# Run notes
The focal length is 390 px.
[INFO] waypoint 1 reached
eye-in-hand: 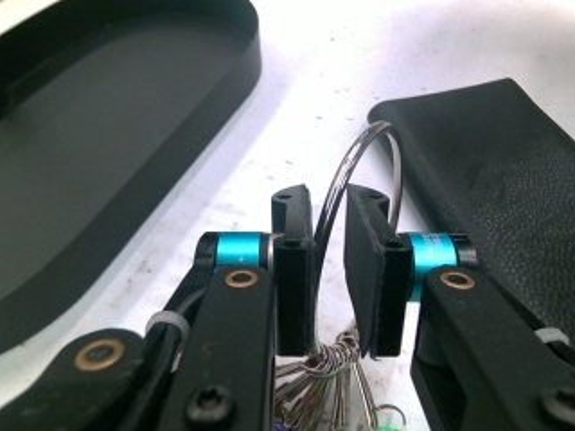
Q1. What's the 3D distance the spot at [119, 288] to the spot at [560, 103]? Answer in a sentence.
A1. Measured in 3D, the distance from the spot at [119, 288] to the spot at [560, 103] is 280 mm.

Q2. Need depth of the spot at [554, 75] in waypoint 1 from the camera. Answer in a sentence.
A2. The spot at [554, 75] in waypoint 1 has a depth from the camera of 262 mm.

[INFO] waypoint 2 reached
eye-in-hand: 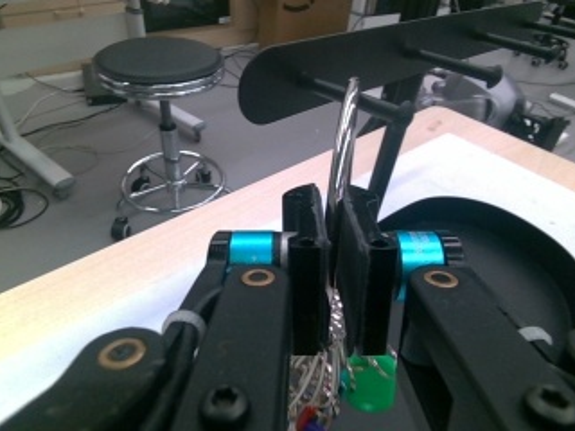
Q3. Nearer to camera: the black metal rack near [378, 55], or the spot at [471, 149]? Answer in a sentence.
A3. Of the two, the black metal rack near [378, 55] and the spot at [471, 149], the one nearest the camera is the black metal rack near [378, 55].

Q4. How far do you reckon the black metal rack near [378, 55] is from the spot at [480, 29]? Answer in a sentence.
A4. The black metal rack near [378, 55] and the spot at [480, 29] sit about 88 mm from each other.

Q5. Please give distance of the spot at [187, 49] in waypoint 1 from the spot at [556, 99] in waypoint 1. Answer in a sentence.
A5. The real-world distance between the spot at [187, 49] in waypoint 1 and the spot at [556, 99] in waypoint 1 is approximately 256 mm.

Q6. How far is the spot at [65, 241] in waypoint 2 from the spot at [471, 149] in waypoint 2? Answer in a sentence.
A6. In the real scene, the spot at [65, 241] in waypoint 2 and the spot at [471, 149] in waypoint 2 are separated by 1120 mm, point to point.

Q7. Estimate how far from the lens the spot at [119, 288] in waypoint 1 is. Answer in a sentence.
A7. The camera sees the spot at [119, 288] in waypoint 1 at a depth of 178 mm.

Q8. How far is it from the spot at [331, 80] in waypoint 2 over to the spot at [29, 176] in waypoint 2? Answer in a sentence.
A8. The segment joining the spot at [331, 80] in waypoint 2 and the spot at [29, 176] in waypoint 2 has a length of 1519 mm.

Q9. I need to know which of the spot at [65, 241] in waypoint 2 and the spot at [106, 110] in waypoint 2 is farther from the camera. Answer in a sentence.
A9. Comparing the spot at [65, 241] in waypoint 2 with the spot at [106, 110] in waypoint 2, the object at greater depth is the spot at [106, 110] in waypoint 2.

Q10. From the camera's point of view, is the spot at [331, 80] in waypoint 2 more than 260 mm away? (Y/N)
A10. N

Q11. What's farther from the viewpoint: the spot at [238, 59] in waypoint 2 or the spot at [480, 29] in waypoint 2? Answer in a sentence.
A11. Between the spot at [238, 59] in waypoint 2 and the spot at [480, 29] in waypoint 2, the one lying at greater depth is the spot at [238, 59] in waypoint 2.

